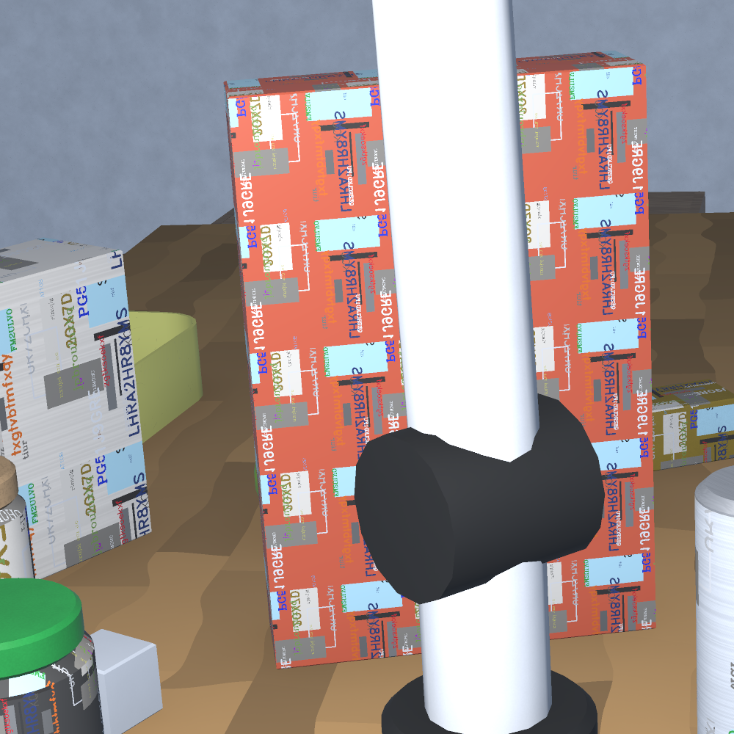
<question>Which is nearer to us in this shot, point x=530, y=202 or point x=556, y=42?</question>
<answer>Point x=530, y=202</answer>
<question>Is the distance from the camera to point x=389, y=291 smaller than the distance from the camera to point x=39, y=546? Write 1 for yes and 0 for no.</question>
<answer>1</answer>
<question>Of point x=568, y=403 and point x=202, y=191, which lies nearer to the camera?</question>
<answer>Point x=568, y=403</answer>
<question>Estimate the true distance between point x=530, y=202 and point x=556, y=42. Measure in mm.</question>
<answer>Approximately 2827mm</answer>
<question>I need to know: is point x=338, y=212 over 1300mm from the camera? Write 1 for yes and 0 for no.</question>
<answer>0</answer>
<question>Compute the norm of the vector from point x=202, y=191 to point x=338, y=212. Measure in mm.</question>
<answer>Approximately 3065mm</answer>
